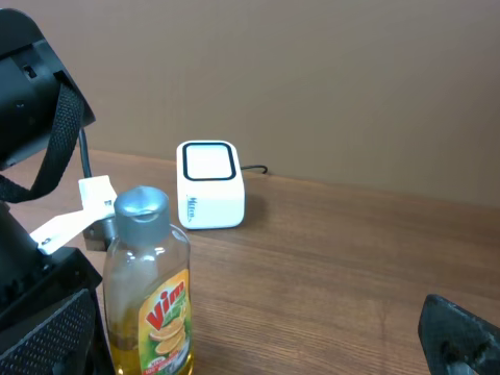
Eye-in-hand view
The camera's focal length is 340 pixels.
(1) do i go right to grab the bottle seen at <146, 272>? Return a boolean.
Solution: False
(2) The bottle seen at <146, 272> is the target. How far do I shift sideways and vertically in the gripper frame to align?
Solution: Left by 0.065 metres and down by 0.057 metres.
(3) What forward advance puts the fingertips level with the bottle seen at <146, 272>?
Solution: 0.087 metres.
